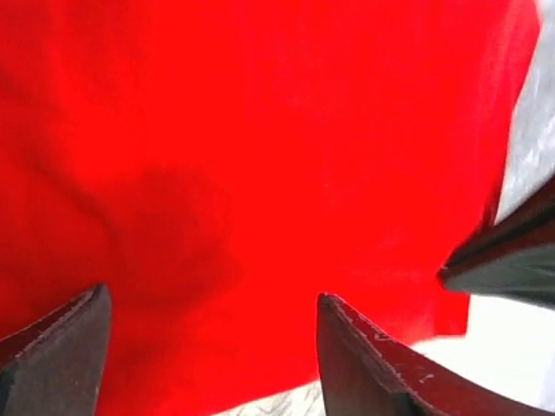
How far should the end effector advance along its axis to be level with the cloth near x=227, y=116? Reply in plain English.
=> The gripper's remaining advance to be level with the cloth near x=227, y=116 is 6.6 cm.
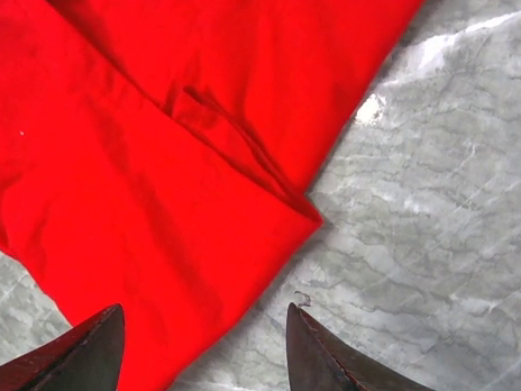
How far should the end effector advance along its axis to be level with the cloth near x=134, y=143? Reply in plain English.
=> The gripper's remaining advance to be level with the cloth near x=134, y=143 is 11.8 cm.
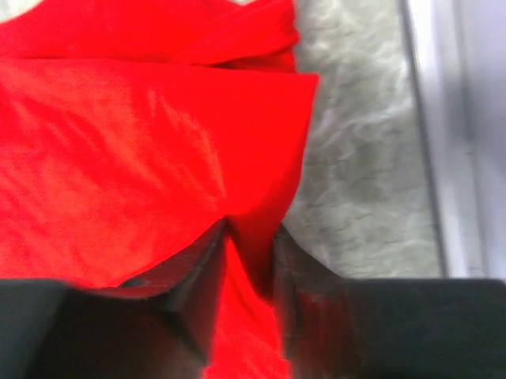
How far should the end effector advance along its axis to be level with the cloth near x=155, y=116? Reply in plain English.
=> The gripper's remaining advance to be level with the cloth near x=155, y=116 is 4.4 cm.
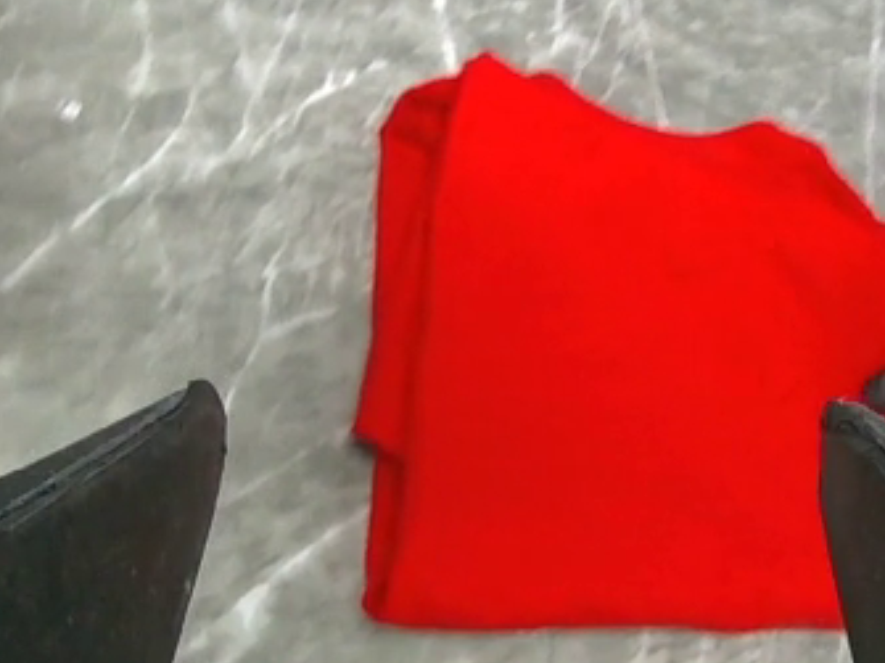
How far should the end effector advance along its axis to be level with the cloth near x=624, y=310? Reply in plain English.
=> The gripper's remaining advance to be level with the cloth near x=624, y=310 is 19.2 cm.
